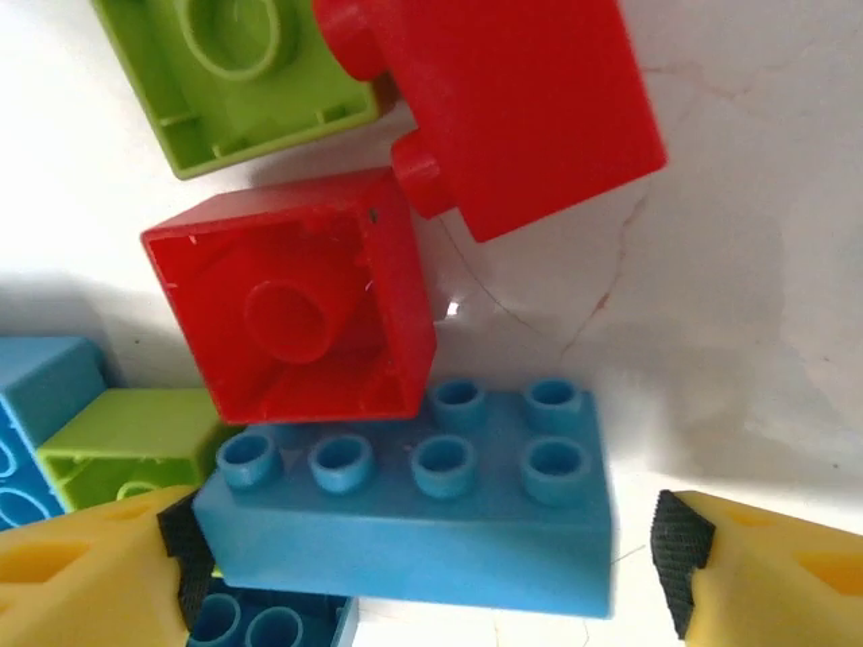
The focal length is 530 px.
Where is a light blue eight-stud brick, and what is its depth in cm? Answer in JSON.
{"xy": [405, 512], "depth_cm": 7.6}
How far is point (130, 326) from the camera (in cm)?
10.8
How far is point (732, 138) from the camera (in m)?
0.073
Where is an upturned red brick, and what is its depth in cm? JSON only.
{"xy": [290, 310], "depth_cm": 7.6}
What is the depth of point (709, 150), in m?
0.074
